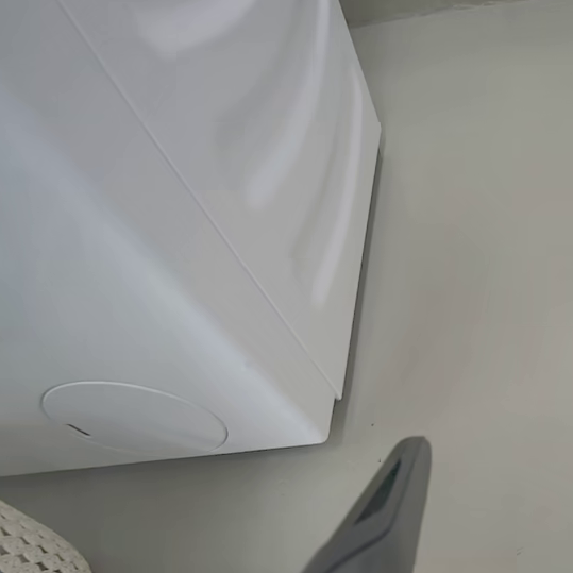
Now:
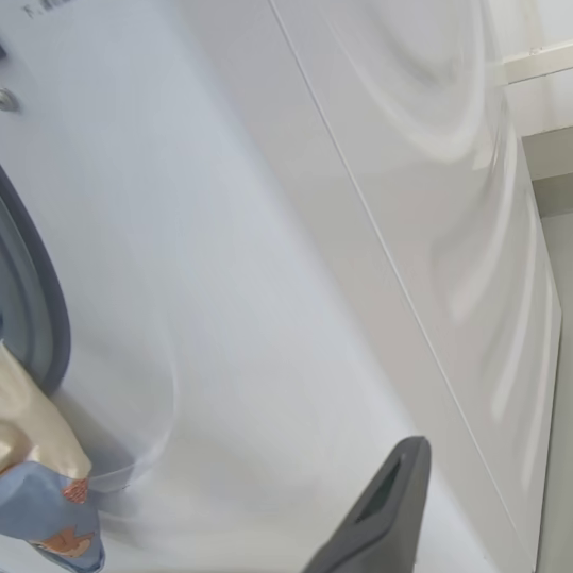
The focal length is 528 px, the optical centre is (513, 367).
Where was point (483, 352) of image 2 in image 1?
[236, 119]
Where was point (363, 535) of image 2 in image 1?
on the gripper
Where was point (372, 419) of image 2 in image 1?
[20, 153]
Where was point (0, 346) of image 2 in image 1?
out of view
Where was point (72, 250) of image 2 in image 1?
out of view
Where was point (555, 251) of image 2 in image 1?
[378, 63]
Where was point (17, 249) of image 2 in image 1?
out of view
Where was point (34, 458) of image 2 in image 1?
out of view
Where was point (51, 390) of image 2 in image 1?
out of view
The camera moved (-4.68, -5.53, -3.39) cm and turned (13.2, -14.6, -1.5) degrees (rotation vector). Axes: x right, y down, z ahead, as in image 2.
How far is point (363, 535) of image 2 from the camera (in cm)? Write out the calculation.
Same point in image 1: it moves with the camera, so can't triangulate
Depth by eye ≈ 7.8 cm
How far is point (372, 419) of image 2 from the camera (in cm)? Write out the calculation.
Same point in image 1: (20, 153)
Lens distortion: too large to triangulate
Depth by eye ≈ 24.8 cm
